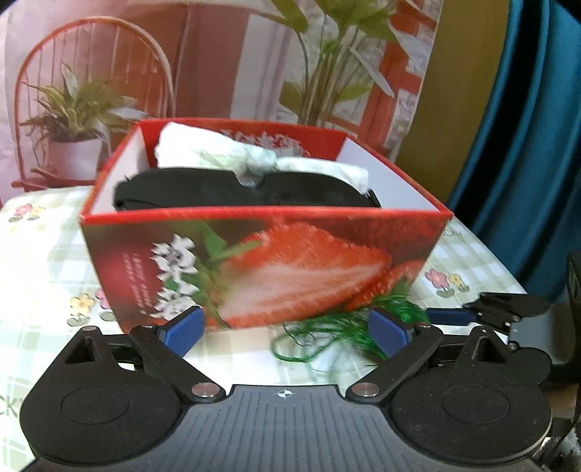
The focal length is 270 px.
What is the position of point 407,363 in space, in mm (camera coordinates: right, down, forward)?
(36, 35, 69)

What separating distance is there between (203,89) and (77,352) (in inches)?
17.98

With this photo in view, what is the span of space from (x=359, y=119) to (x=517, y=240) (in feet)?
1.518

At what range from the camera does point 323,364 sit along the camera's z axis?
0.706ft

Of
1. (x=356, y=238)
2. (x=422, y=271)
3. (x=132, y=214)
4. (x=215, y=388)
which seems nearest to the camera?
(x=215, y=388)

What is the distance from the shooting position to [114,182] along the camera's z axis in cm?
16.7

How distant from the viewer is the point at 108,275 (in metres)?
0.145

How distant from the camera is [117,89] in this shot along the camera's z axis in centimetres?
34.3

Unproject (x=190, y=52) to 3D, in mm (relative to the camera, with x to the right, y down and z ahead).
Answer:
(-158, -321, 345)

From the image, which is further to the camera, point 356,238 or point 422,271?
point 422,271

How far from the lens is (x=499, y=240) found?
1.723 ft

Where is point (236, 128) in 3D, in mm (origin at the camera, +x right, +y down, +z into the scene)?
(-61, -147, 316)

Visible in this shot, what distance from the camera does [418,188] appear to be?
0.256 meters

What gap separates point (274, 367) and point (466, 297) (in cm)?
28.3

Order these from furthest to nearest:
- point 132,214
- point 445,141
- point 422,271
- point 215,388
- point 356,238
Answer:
point 445,141 > point 422,271 > point 356,238 > point 132,214 > point 215,388

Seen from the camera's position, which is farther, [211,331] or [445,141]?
[445,141]

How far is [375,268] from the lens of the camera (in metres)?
0.223

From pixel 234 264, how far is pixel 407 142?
1.879 ft

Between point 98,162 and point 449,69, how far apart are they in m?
0.783

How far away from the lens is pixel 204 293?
0.180 meters

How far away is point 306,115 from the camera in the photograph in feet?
1.632

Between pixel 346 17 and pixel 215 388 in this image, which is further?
pixel 346 17

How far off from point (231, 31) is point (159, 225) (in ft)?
1.315
